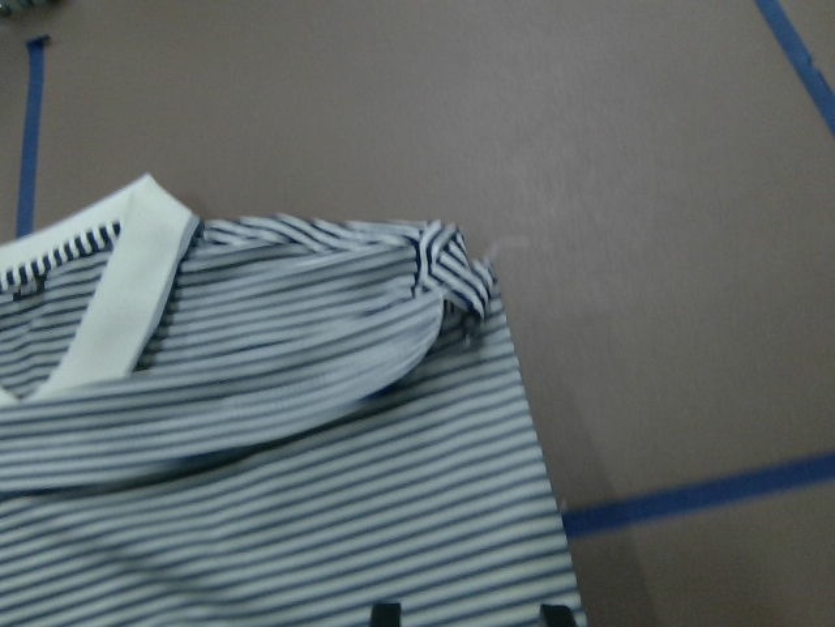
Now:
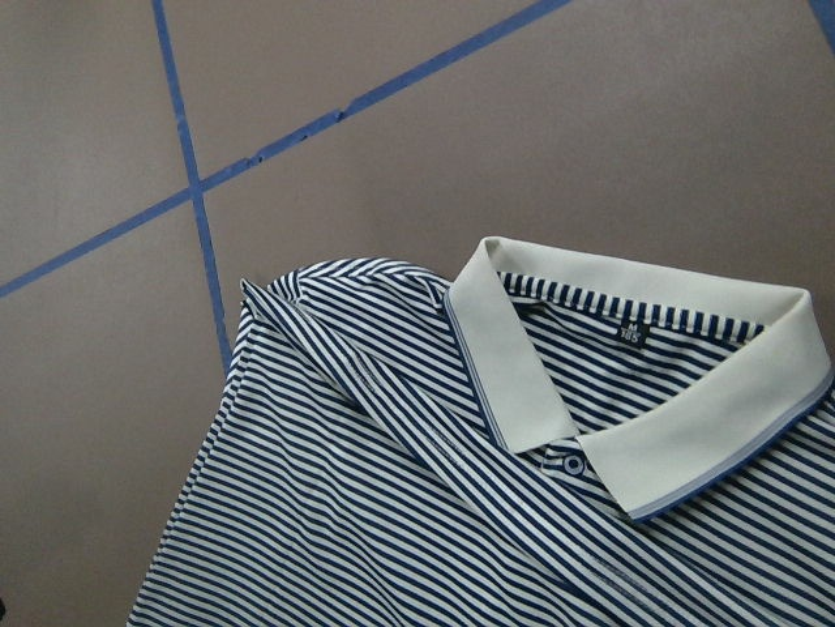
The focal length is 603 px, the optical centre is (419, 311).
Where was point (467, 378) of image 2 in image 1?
out of view
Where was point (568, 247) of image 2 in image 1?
out of view
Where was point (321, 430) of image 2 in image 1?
out of view
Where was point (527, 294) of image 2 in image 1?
out of view
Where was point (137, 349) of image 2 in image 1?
out of view
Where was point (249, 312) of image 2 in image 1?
out of view
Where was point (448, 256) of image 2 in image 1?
out of view
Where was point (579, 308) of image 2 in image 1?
out of view
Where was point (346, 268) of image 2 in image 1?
out of view
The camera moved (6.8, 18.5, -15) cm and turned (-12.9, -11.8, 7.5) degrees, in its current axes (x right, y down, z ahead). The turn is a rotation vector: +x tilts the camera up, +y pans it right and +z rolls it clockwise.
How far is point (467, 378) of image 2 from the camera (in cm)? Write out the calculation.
Match in image 1: out of view, so can't triangulate
Depth by eye ≈ 34.5 cm
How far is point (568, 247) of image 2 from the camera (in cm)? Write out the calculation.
Match in image 1: out of view, so can't triangulate
Depth by eye ≈ 33.7 cm
